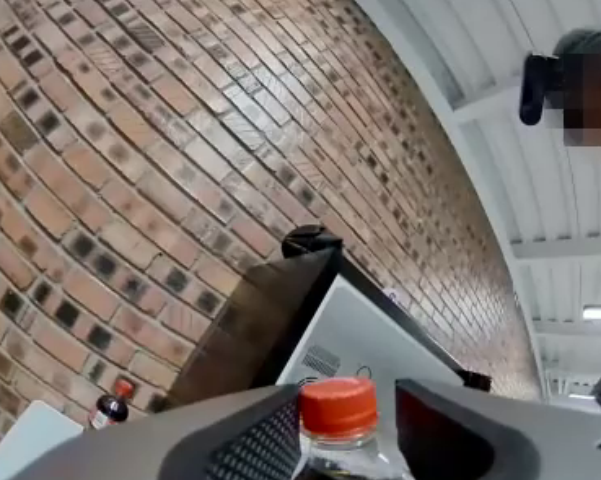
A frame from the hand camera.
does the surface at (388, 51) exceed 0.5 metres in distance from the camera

yes

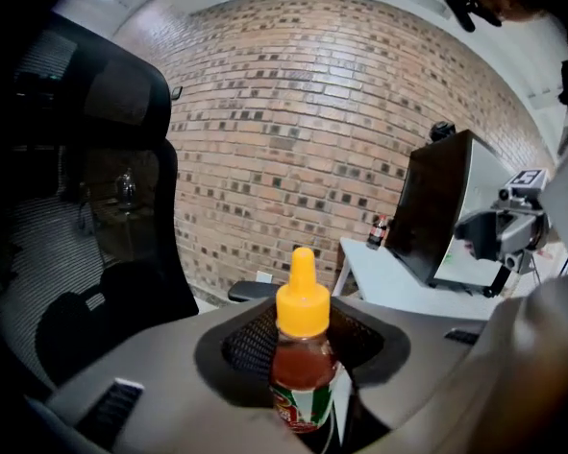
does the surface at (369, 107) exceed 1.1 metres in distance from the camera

no

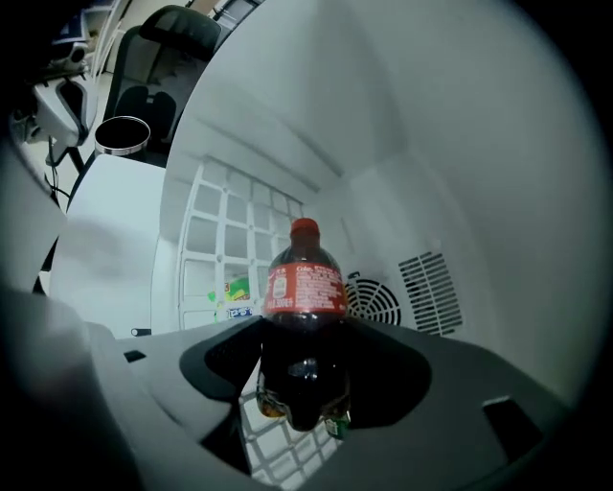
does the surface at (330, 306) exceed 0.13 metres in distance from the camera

no

